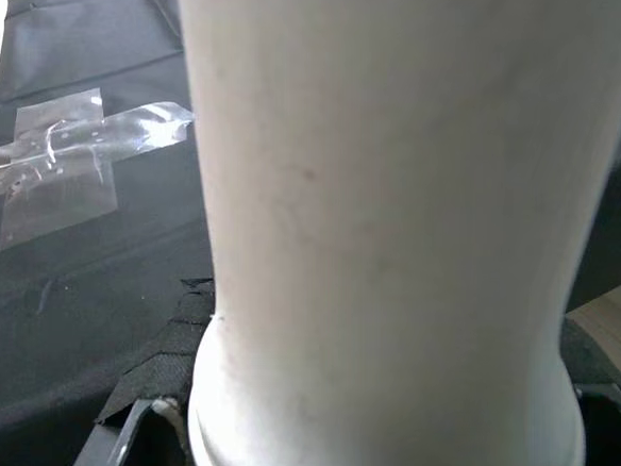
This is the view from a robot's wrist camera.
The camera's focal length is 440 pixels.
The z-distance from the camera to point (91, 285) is 212 millimetres.
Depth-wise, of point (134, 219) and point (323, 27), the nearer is point (323, 27).
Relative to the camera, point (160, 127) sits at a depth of 300 millimetres.
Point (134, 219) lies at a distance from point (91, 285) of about 45 millimetres.
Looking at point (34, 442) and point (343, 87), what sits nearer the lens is point (343, 87).
